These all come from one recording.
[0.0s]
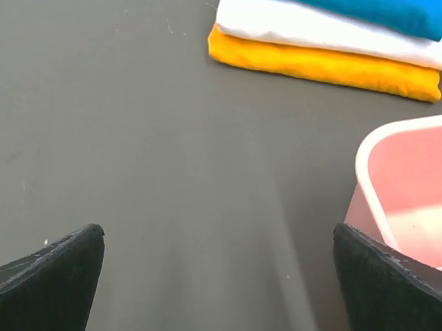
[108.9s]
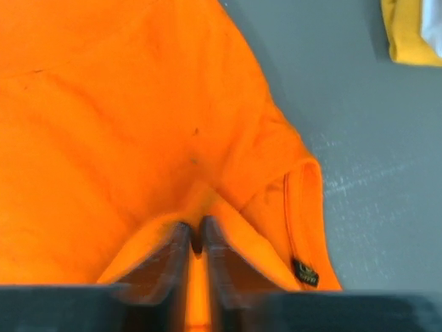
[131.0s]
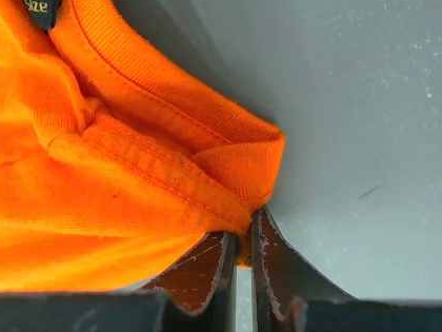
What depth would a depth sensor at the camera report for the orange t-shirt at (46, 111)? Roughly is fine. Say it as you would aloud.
Fourteen centimetres.
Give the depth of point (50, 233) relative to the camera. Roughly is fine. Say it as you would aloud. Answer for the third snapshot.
Sixteen centimetres.
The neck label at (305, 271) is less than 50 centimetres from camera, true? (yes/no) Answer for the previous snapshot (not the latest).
Yes.
